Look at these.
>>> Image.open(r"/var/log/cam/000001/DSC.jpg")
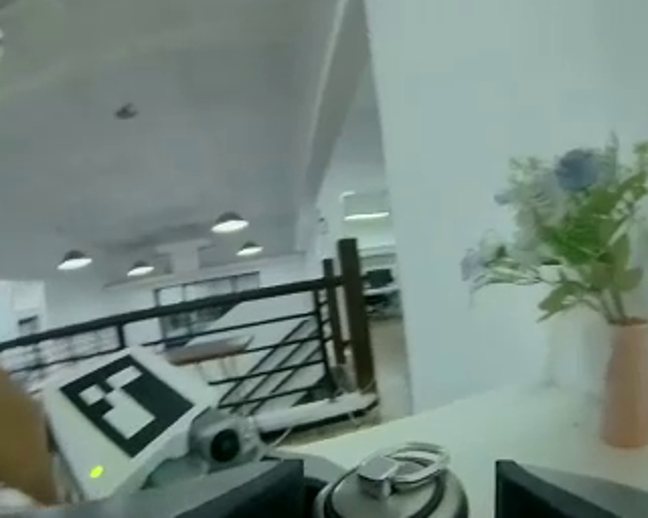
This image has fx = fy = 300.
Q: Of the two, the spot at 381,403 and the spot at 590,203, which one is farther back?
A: The spot at 381,403.
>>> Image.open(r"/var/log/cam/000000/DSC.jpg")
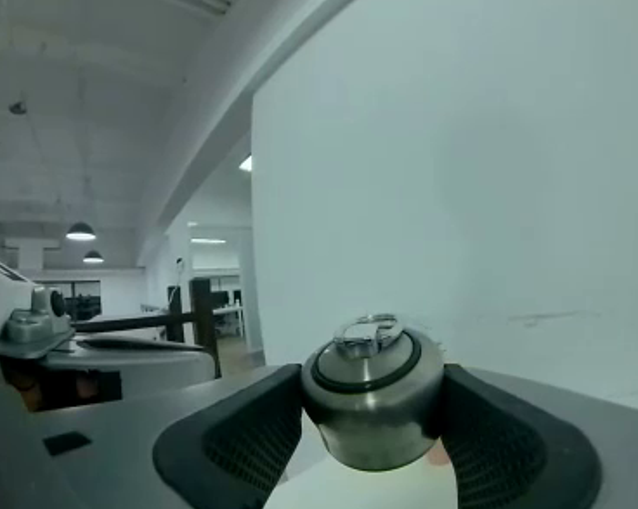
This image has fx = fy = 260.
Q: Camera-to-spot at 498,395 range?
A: Approx. 5.6 centimeters.
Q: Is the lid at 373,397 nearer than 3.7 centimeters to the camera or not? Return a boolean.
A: False
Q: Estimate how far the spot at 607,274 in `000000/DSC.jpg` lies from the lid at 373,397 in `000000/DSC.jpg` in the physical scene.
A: Approx. 46.2 centimeters.
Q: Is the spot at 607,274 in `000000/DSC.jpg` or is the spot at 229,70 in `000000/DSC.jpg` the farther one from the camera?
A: The spot at 229,70 in `000000/DSC.jpg`.
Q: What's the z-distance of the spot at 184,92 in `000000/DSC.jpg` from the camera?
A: Approx. 257.5 centimeters.
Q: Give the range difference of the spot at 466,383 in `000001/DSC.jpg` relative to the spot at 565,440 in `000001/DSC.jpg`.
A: Approx. 38.2 centimeters.
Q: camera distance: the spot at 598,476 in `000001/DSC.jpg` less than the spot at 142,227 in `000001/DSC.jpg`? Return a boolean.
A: True
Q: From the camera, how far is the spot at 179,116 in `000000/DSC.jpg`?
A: Approx. 262.3 centimeters.
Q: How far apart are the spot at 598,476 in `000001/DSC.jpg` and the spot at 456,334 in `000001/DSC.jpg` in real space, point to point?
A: Approx. 49.6 centimeters.
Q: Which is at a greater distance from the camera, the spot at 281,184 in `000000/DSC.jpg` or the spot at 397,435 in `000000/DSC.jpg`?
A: The spot at 281,184 in `000000/DSC.jpg`.
